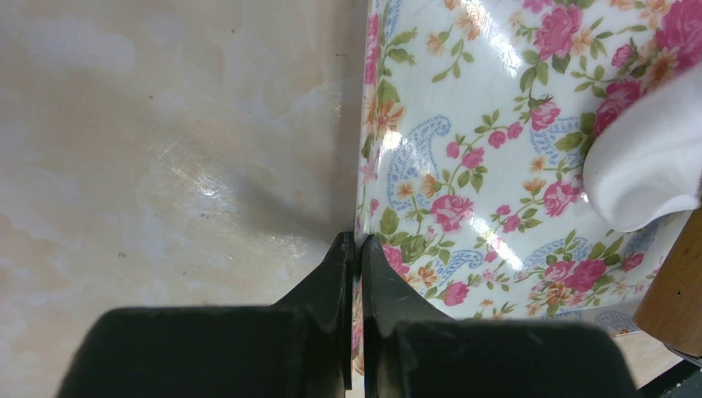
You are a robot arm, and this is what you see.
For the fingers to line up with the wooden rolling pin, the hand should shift 152 millimetres to the right.
